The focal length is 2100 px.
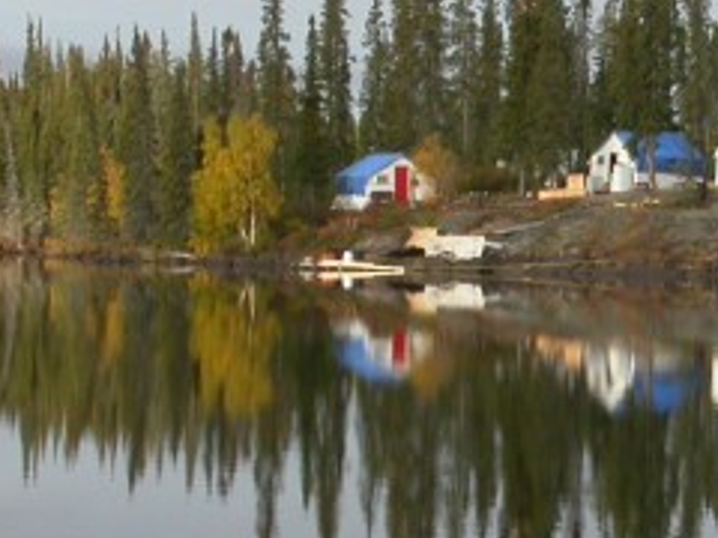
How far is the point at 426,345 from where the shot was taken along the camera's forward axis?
51.2m

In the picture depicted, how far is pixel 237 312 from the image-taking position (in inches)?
2603

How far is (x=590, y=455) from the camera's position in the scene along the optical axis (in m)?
30.2

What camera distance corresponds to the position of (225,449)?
31.8 metres

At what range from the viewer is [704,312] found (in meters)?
65.1

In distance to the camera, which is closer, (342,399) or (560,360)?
(342,399)

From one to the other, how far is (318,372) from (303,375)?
74cm

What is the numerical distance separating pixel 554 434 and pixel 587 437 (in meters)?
0.59

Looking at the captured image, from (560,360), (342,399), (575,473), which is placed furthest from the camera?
(560,360)

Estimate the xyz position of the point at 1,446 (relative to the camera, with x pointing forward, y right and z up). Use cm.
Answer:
(3255, -527, -266)

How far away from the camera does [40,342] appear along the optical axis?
5226 cm

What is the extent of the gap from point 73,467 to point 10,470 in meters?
0.84

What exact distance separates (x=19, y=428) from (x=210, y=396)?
18.0 ft

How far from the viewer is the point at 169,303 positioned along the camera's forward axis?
71364 millimetres

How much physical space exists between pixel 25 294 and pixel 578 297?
1969cm

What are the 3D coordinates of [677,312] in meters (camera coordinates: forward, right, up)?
(64.70, 9.82, -1.35)

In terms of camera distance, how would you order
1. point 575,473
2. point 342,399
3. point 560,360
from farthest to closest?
point 560,360
point 342,399
point 575,473

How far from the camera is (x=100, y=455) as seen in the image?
103 ft

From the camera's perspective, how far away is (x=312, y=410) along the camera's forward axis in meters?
36.7

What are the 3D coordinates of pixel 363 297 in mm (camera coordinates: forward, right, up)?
(76464, 179, -1023)

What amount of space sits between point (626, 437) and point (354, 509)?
25.0 feet
